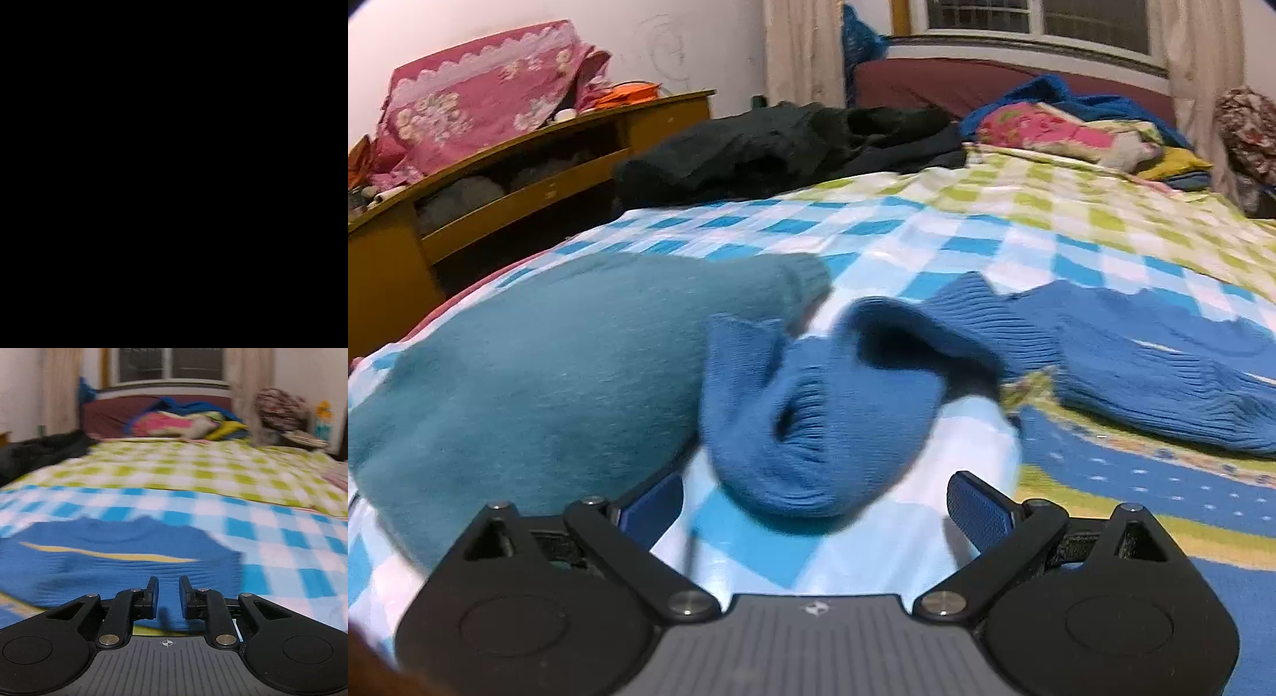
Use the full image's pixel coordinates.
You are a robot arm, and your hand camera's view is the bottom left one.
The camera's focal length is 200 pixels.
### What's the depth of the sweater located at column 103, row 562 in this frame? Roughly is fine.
23 cm.

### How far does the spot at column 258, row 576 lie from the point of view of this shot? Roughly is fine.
24 cm.

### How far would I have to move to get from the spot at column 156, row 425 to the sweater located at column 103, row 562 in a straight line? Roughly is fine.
154 cm.

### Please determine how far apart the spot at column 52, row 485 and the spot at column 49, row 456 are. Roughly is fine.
33 cm.

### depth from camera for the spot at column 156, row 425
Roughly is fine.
152 cm.

